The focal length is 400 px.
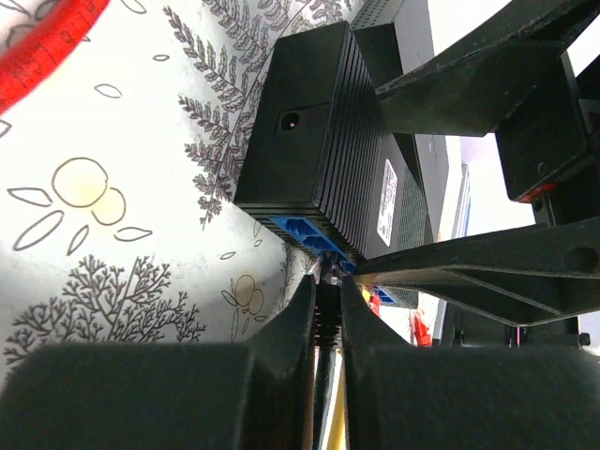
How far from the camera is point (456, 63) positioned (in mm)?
151

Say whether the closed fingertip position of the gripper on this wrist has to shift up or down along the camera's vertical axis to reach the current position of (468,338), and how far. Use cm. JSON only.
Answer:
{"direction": "down", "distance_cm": 11.9}

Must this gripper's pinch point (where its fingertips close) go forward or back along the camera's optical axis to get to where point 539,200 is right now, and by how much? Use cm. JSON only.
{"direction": "forward", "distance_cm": 2.2}

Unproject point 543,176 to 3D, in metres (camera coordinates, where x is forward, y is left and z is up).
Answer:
(0.158, -0.101, 0.020)

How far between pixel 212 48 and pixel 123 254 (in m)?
0.063

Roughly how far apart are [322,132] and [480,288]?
9.2 centimetres

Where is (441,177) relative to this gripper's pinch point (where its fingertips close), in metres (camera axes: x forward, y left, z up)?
(0.155, -0.098, 0.057)

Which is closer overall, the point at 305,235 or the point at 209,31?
the point at 209,31

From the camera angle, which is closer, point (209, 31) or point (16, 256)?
point (16, 256)

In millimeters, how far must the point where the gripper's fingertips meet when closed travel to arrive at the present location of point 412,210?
87

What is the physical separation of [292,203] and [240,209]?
0.019m

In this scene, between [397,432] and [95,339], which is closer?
[397,432]

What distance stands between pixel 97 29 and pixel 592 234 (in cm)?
13.0

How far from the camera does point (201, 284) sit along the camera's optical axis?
111 millimetres

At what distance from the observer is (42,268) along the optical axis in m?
0.076

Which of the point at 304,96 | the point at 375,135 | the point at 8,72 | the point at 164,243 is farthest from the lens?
the point at 375,135

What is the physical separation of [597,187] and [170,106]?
0.519 feet

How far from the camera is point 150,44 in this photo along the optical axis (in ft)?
0.318

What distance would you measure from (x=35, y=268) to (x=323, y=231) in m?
0.077

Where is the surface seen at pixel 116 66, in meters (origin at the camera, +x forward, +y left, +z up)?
(0.089, 0.039, 0.034)

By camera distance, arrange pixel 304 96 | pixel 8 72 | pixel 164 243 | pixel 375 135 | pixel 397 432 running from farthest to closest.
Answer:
pixel 375 135 → pixel 304 96 → pixel 164 243 → pixel 8 72 → pixel 397 432

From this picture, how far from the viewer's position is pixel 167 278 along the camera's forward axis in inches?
3.97

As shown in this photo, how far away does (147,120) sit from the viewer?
0.096m

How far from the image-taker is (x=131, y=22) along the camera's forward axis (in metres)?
0.093

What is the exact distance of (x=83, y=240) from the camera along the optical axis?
0.271ft

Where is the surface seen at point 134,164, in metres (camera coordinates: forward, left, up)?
(0.093, 0.036, 0.013)

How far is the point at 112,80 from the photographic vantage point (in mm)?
89
